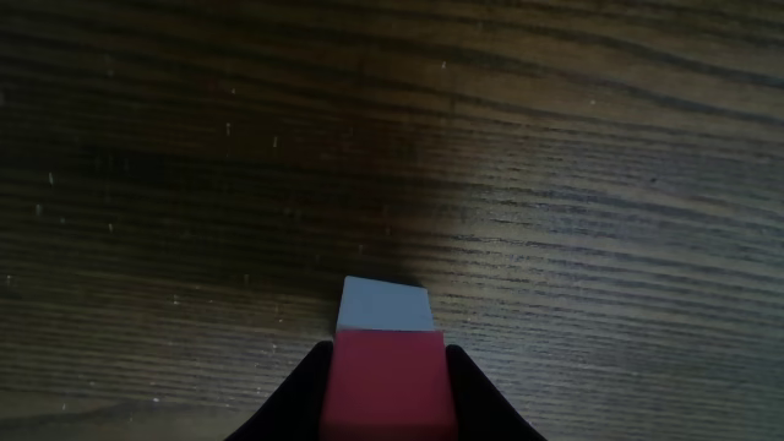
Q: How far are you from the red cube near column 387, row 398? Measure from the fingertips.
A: The red cube near column 387, row 398 is 1.0 in away.
